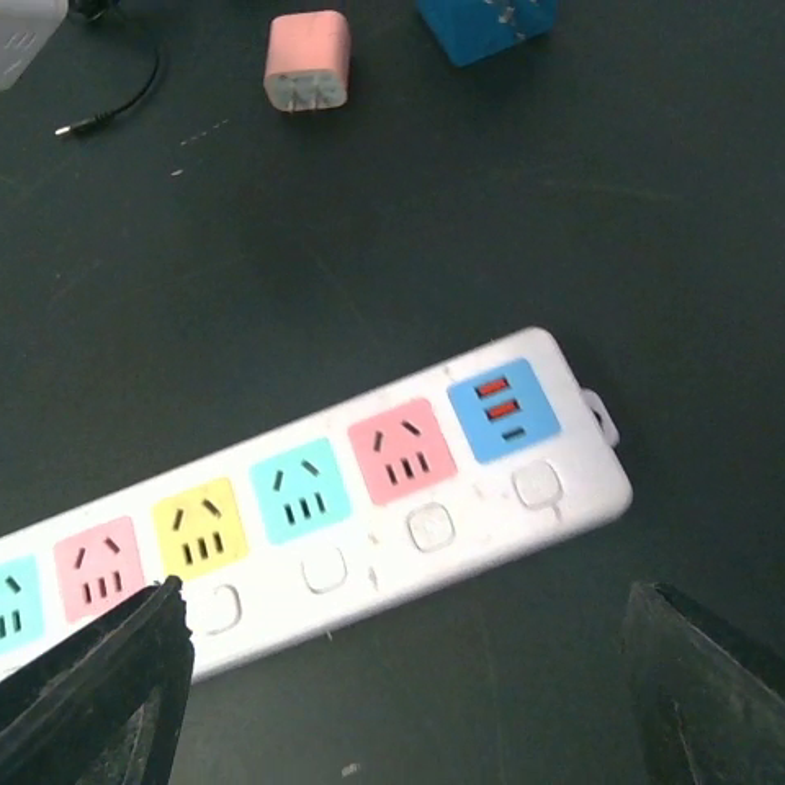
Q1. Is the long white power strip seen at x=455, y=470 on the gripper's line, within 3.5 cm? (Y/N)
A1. N

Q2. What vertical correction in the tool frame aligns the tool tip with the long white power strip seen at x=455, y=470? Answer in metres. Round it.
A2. Move 0.06 m down.

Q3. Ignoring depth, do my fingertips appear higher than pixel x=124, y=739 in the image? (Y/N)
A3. Y.

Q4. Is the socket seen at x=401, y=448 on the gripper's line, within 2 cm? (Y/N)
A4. N

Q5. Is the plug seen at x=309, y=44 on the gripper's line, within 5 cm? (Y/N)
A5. N

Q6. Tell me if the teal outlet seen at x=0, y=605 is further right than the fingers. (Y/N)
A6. N

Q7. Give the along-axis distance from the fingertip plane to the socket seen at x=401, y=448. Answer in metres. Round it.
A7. I'd say 0.14 m.

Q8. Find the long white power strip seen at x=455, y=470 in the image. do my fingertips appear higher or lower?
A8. The fingertips are lower in the image.

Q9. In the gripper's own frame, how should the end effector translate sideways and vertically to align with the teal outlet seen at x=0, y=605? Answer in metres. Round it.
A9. It's 0.16 m left and 0.11 m down in the gripper's frame.

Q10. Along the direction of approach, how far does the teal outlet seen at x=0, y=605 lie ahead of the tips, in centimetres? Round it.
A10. About 11 cm along the axis.

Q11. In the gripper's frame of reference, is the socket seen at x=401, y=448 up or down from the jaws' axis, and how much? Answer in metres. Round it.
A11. The gripper's vertical error to the socket seen at x=401, y=448, expressed in its own frame, is 0.05 m down.

